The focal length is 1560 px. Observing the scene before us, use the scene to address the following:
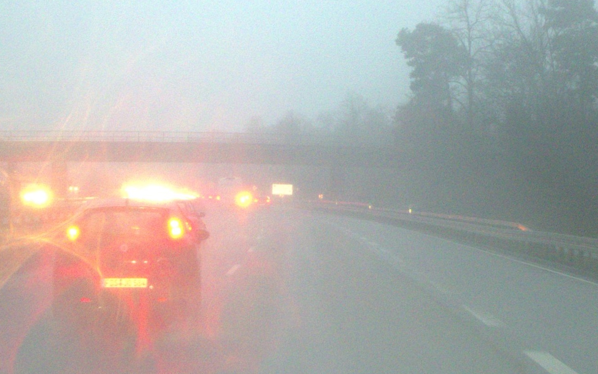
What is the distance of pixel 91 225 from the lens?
16.4 m

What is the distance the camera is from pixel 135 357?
16284mm

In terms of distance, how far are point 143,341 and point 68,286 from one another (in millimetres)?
981

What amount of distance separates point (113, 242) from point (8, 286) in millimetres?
1173

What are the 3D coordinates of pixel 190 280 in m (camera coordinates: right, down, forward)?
(-1.15, 0.98, 16.42)

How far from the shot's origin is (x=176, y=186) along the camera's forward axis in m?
16.6

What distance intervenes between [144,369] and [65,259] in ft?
4.62

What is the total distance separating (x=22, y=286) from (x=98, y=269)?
80 centimetres

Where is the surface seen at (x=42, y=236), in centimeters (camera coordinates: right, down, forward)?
(-266, 51, 1620)

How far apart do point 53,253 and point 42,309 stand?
579 mm

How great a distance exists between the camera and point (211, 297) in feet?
54.2

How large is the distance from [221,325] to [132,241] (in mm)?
1278

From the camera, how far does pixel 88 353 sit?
16213mm

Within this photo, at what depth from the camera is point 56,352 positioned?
16230 millimetres

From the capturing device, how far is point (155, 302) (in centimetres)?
1635

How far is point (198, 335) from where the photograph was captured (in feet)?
53.4

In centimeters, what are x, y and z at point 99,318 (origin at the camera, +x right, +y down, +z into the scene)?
(-209, 137, 1627)

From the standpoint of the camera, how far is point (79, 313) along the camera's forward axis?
16.3 meters
